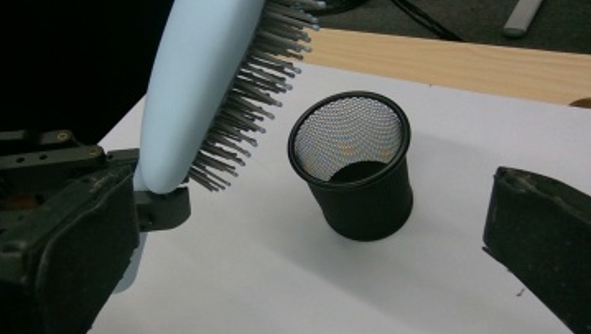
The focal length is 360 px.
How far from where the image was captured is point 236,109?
13.2 cm

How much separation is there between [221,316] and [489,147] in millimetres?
286

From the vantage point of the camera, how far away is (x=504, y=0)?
1.377 m

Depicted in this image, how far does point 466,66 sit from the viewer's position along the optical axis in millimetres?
425

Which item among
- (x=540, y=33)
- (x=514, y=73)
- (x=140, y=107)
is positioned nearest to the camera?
(x=514, y=73)

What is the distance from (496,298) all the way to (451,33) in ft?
4.296

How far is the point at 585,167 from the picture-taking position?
0.986 ft

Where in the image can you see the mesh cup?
[353, 168]

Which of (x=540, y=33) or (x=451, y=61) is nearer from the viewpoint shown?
(x=451, y=61)

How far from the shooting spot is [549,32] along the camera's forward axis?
1232 millimetres

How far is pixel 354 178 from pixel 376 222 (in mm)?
75

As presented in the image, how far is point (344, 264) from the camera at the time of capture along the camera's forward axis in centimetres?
31.3

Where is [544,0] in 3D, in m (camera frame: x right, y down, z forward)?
(0.902, -0.605, 1.315)

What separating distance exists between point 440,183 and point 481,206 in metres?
0.038

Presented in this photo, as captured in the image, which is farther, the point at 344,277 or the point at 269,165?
the point at 269,165

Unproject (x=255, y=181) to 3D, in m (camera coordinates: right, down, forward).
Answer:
(-0.044, 0.016, 0.393)

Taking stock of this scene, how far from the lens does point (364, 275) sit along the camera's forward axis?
30.3 centimetres

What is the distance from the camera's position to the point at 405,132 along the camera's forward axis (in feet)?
0.821
